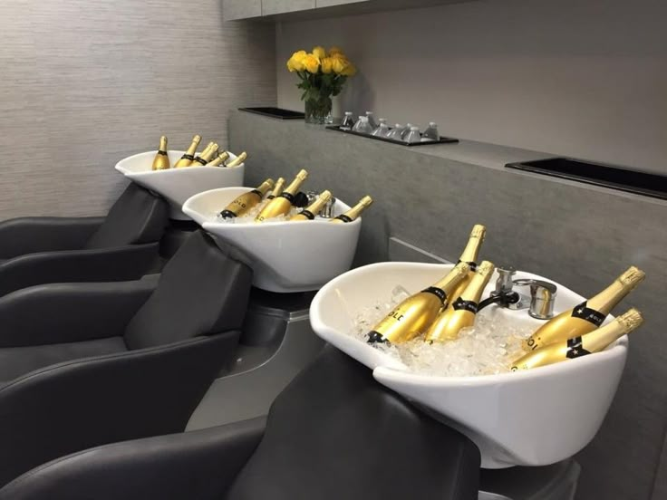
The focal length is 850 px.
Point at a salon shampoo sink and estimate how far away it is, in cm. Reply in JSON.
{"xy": [481, 401], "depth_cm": 142.9}
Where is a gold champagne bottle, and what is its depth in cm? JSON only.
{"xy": [581, 343], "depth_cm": 155.4}
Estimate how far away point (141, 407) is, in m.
2.225
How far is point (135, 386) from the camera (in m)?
2.181
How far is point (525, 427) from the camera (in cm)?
146.9
